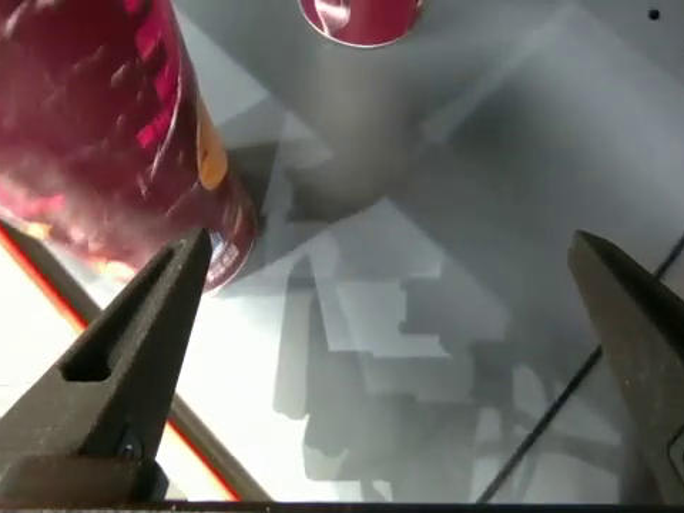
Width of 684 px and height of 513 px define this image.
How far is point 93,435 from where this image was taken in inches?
2.63

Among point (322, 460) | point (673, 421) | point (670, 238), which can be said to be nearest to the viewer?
point (673, 421)

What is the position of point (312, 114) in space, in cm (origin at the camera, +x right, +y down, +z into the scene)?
(-1.5, -7.5, 24.6)

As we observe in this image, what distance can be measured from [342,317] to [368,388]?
34mm

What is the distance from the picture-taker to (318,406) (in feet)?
0.660

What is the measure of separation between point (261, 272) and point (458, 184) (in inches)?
4.30

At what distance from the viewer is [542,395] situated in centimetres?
20.8

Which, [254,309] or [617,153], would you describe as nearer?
[254,309]

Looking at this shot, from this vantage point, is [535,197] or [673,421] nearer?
[673,421]

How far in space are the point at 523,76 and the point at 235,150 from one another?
167 mm

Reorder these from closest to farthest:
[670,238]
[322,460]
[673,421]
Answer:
[673,421]
[322,460]
[670,238]

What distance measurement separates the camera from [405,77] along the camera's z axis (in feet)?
0.842

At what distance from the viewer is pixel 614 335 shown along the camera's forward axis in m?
0.096

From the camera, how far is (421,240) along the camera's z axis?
229mm

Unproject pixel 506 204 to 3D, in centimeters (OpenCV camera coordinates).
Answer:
(8.5, -2.7, 23.8)

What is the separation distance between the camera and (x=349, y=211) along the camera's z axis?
0.757ft

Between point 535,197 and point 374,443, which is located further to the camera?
point 535,197

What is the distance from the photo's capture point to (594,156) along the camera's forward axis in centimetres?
25.0

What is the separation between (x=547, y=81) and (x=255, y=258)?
0.193m

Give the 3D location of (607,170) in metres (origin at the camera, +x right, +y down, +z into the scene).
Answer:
(0.145, -0.047, 0.247)

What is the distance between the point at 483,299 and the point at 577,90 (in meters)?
0.141

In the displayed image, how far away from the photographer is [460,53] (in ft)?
0.866

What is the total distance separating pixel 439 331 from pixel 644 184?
14.4 cm
